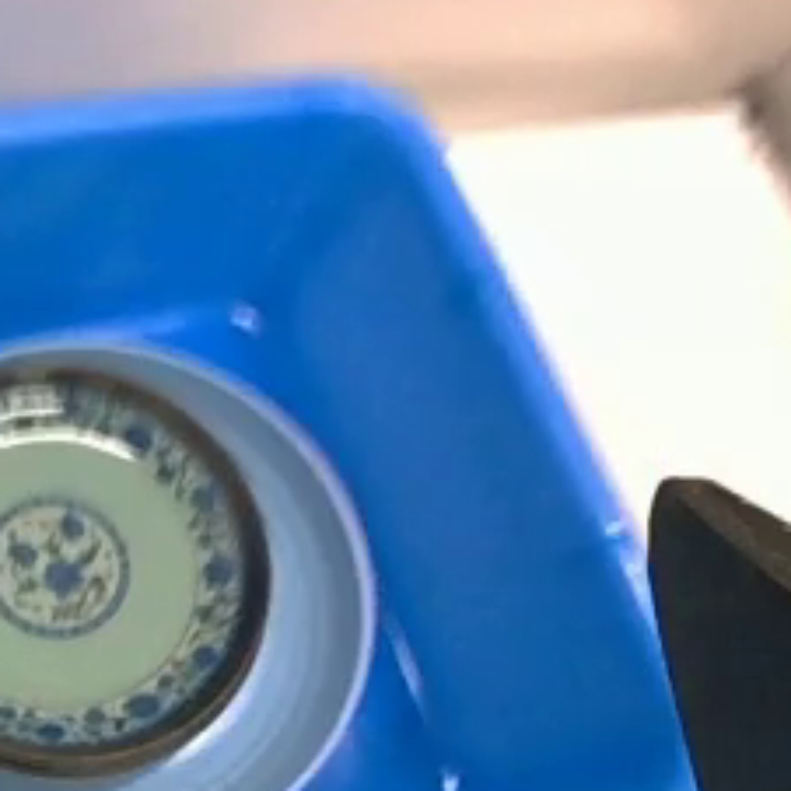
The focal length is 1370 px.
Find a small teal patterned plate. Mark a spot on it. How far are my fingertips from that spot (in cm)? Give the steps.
Where the fingertips would meet: pixel (266, 508), depth ≈ 14.9 cm
Small teal patterned plate: pixel (57, 540), depth ≈ 49.1 cm
Forward = object depth − fingertip depth = 49.1 − 14.9 = 34.2 cm
Right of the fingertips ≈ -8.8 cm
Down from the fingertips ≈ 4.9 cm
Distance = √(forward² + right² + down²) = √(34.2² + (-8.8)² + 4.9²) = 35.7 cm
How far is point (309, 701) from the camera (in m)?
0.502
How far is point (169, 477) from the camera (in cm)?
51.4
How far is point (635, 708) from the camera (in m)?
0.466
